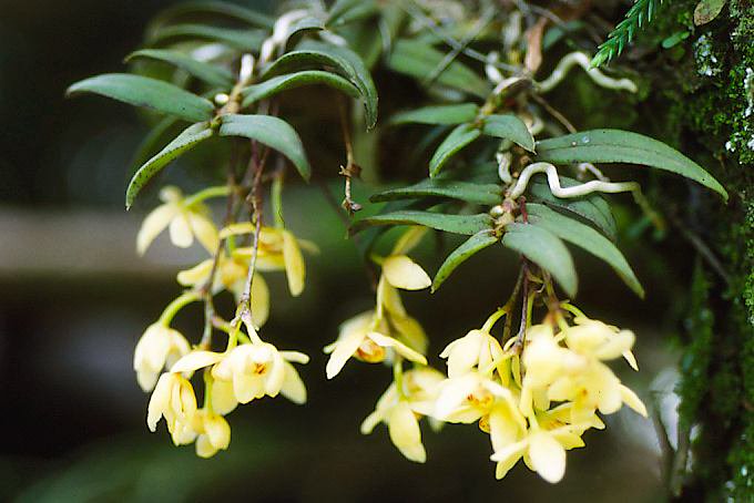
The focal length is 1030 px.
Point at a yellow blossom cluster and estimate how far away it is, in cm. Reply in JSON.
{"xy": [517, 393], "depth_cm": 24.6}
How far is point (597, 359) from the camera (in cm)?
22.9
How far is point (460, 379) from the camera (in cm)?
24.0
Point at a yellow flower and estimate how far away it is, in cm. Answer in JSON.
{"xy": [366, 344], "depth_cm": 26.6}
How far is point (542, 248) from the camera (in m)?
0.225
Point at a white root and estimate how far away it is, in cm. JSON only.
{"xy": [557, 183], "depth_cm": 25.6}
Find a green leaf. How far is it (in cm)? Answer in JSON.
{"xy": [623, 154], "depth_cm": 25.2}
